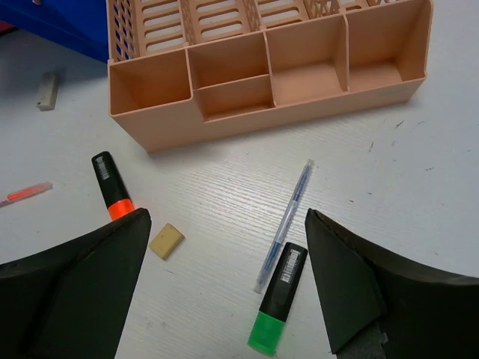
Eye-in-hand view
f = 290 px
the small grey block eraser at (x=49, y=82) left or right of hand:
left
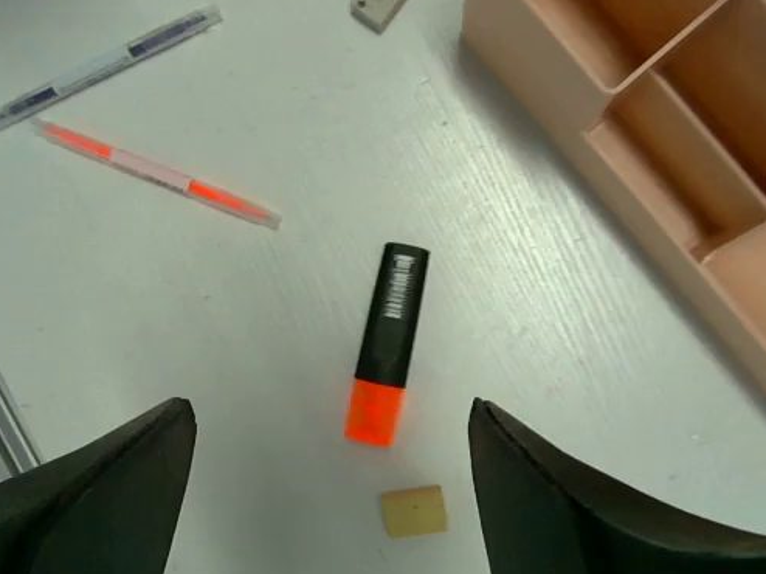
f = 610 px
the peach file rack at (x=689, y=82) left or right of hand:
right
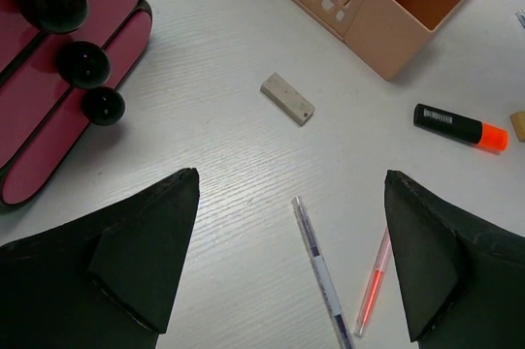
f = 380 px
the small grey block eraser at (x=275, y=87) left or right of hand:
left
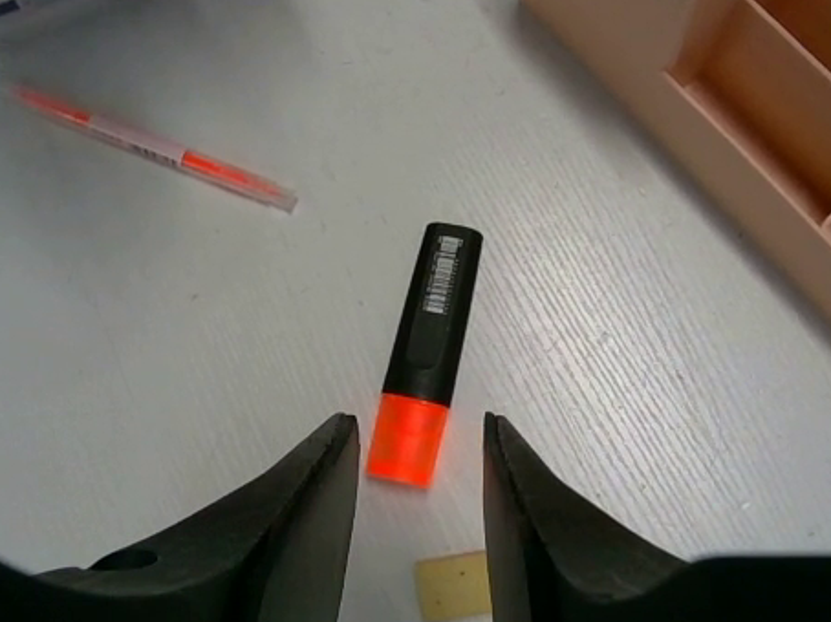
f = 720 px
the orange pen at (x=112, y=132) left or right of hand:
left
